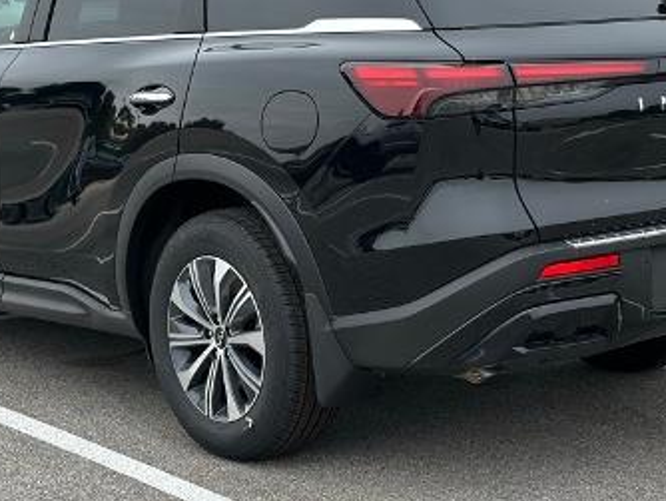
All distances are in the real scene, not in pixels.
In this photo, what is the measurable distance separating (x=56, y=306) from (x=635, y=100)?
7.25 ft

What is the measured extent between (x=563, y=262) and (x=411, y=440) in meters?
1.12

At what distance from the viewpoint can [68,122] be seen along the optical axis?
564 cm

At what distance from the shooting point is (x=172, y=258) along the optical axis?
5268 millimetres

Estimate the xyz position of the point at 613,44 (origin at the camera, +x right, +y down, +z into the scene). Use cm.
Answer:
(80, -59, 475)

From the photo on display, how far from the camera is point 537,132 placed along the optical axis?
4616mm

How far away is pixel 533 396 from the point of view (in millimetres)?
5982

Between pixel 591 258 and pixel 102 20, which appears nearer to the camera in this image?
pixel 591 258

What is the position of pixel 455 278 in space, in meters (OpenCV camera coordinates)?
(0.34, 0.08, 4.59)

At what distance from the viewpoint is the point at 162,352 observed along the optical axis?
5383 millimetres

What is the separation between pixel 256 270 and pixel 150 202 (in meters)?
0.58

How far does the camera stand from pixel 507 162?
4.59 metres

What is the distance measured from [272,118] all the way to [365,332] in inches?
27.3

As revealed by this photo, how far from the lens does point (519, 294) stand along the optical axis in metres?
4.53

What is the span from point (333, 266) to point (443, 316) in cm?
37

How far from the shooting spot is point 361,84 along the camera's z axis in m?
4.66

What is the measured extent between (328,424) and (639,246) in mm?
1135

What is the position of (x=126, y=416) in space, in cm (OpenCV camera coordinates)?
(-72, 58, 582)

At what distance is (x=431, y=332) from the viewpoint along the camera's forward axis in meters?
4.64

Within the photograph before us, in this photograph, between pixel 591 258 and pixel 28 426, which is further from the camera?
pixel 28 426

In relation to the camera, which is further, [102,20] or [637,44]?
[102,20]
